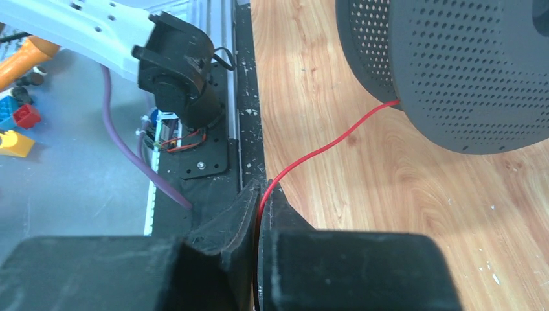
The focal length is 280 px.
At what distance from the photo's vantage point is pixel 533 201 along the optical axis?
280mm

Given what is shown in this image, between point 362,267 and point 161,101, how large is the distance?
330 millimetres

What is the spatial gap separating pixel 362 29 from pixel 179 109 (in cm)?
23.0

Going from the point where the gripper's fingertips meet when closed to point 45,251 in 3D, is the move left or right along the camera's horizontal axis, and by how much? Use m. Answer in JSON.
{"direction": "left", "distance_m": 0.021}

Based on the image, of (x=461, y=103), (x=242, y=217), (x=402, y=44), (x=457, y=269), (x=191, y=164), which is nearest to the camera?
(x=242, y=217)

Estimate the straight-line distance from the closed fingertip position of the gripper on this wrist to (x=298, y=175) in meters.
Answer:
0.205

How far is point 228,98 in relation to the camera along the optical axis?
16.90 inches

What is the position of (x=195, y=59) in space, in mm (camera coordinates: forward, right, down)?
(301, -82, -103)

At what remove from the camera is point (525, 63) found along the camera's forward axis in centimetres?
14.9

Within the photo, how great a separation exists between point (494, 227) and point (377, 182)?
0.391ft

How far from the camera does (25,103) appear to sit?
0.499m

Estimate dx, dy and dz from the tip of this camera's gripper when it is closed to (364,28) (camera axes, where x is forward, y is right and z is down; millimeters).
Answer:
(29, 66, -99)

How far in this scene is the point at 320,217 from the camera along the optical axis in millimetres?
322

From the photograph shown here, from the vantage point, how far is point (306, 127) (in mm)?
378

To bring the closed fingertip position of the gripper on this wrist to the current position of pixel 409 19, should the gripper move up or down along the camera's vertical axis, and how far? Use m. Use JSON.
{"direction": "up", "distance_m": 0.079}

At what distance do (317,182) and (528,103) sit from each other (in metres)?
0.212

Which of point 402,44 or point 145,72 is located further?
point 145,72

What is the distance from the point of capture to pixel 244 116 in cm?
43.2

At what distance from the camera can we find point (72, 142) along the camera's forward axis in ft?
1.521

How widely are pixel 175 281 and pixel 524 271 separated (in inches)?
13.61

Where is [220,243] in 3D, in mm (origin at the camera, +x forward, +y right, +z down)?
(70, -13, 22)

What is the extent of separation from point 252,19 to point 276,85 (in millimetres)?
166

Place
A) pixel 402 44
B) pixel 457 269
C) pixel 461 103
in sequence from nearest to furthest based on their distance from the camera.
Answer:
1. pixel 402 44
2. pixel 461 103
3. pixel 457 269

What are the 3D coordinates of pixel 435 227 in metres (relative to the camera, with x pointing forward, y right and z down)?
(0.291, 0.173, 0.077)

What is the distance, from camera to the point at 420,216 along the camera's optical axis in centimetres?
29.9

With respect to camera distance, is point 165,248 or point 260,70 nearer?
point 165,248

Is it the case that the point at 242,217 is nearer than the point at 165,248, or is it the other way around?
the point at 165,248
